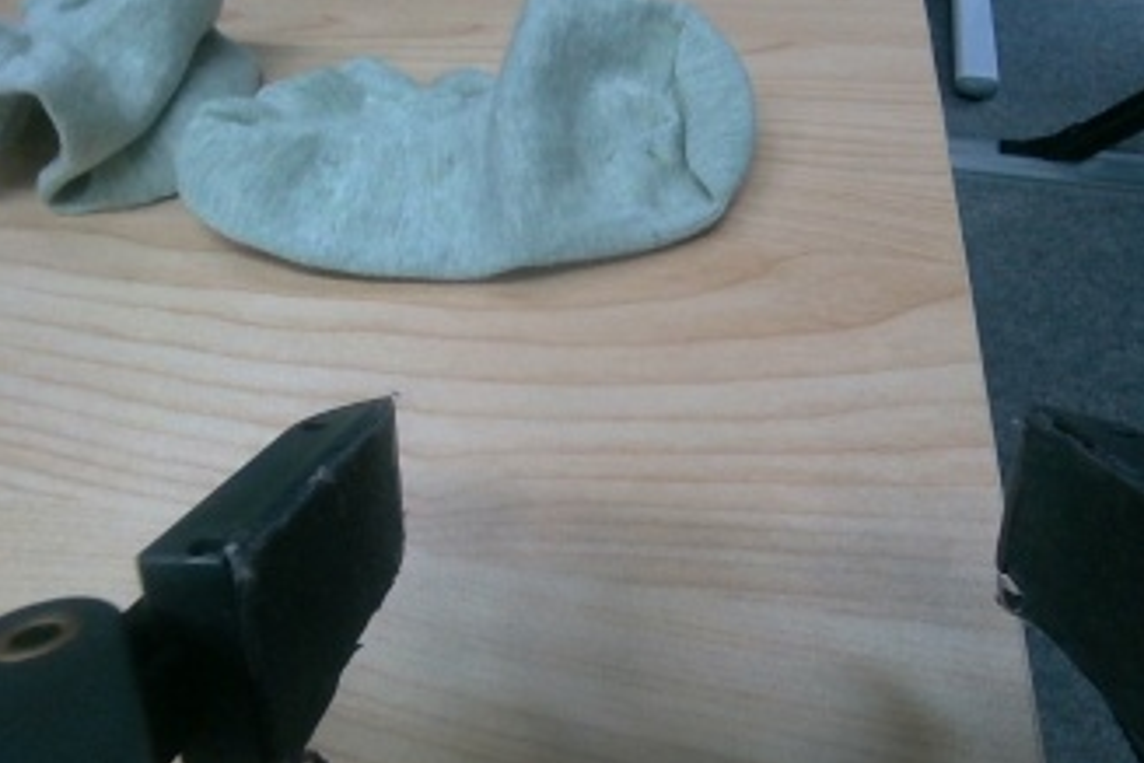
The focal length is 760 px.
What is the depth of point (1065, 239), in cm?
111.0
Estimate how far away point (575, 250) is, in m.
0.170
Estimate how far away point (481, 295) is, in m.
0.171
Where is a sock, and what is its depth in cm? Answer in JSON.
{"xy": [568, 159], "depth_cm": 18.0}
